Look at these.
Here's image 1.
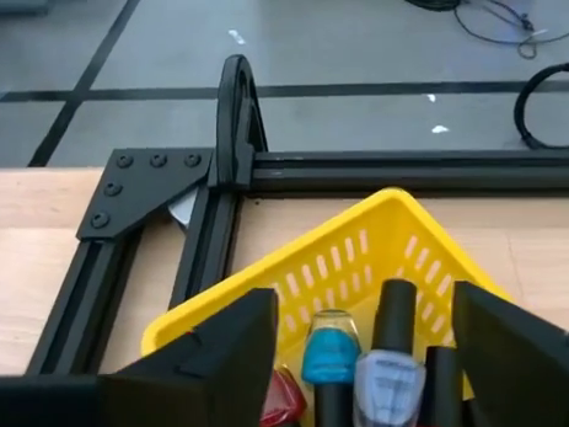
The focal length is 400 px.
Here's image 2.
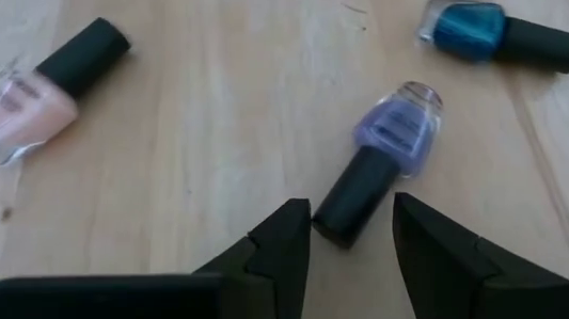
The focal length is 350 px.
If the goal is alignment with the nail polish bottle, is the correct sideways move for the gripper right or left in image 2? left
